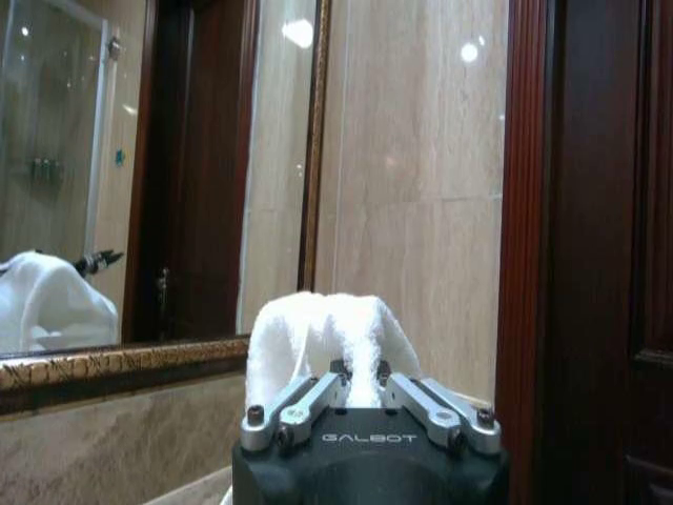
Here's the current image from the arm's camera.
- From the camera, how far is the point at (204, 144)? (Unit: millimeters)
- 1394 mm
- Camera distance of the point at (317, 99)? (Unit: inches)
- 29.4 in
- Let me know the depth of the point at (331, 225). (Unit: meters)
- 0.843 m
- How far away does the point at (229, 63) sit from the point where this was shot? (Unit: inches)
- 51.8 in
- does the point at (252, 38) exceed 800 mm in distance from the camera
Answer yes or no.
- Yes
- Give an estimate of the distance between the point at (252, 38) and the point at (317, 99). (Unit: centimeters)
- 46.2 cm
